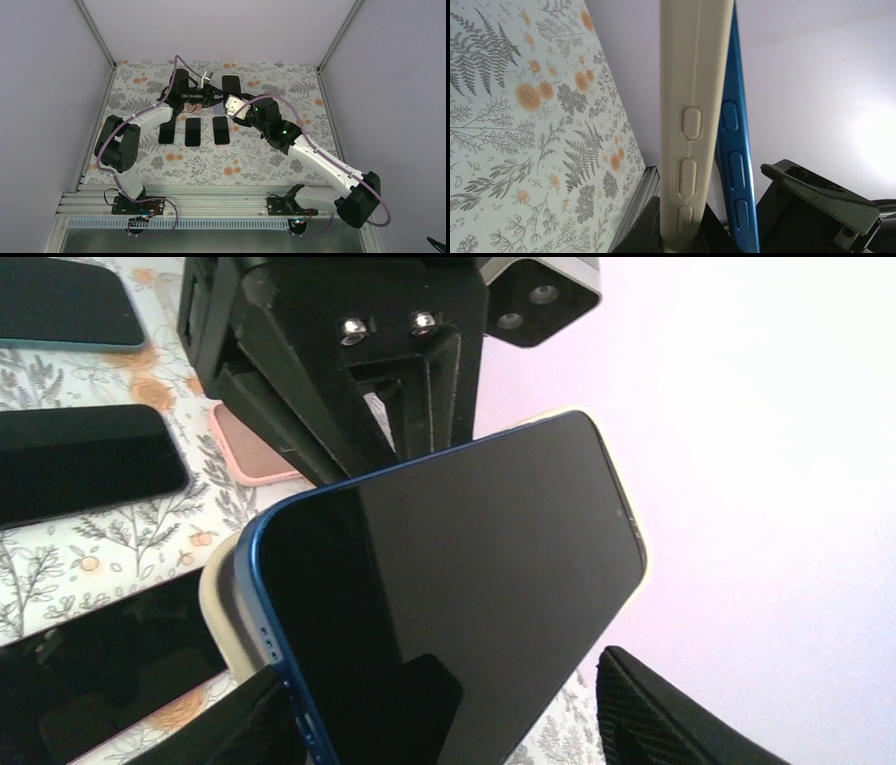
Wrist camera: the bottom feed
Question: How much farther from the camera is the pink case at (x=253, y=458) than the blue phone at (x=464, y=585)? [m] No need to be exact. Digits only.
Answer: 0.27

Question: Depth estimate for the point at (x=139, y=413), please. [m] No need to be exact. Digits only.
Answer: 0.32

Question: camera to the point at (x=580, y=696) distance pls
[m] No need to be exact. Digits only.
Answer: 0.59

